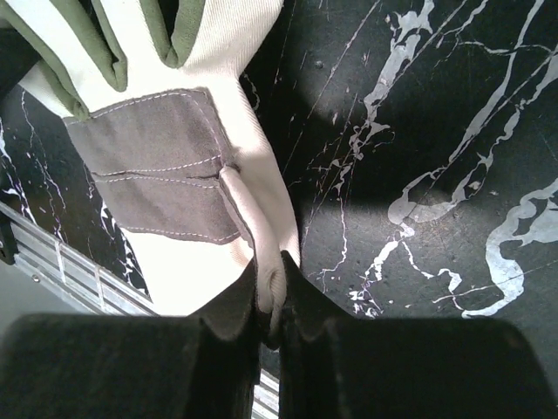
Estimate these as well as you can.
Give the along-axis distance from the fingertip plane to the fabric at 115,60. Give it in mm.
62 mm
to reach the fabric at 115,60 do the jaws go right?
no
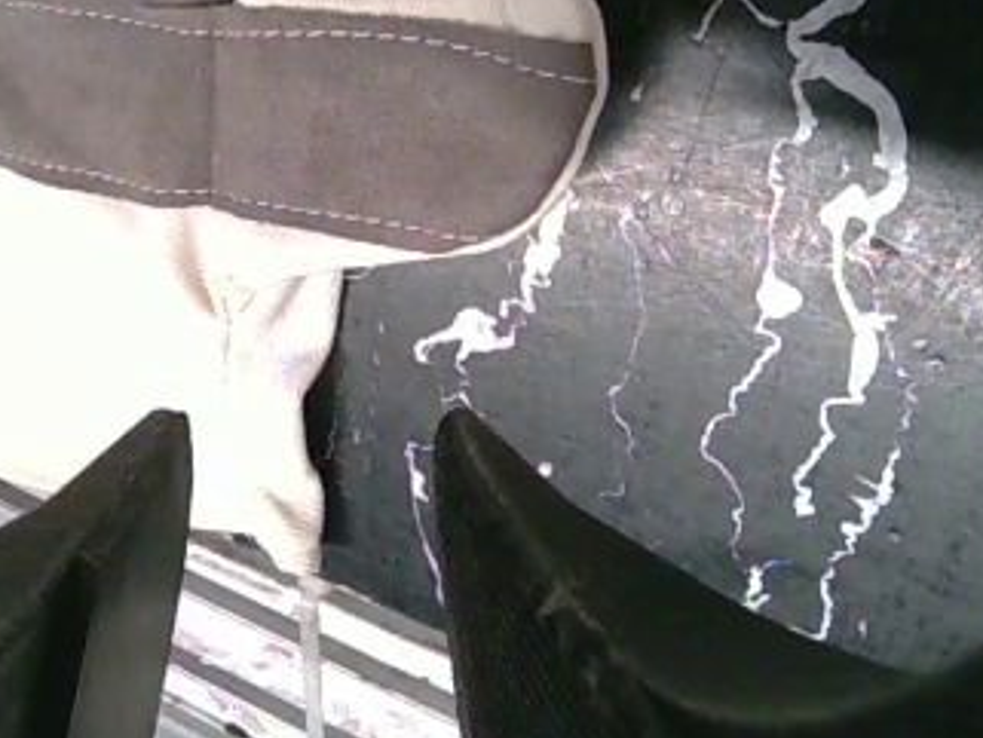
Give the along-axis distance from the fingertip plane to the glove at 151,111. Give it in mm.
91 mm
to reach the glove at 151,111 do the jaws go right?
no
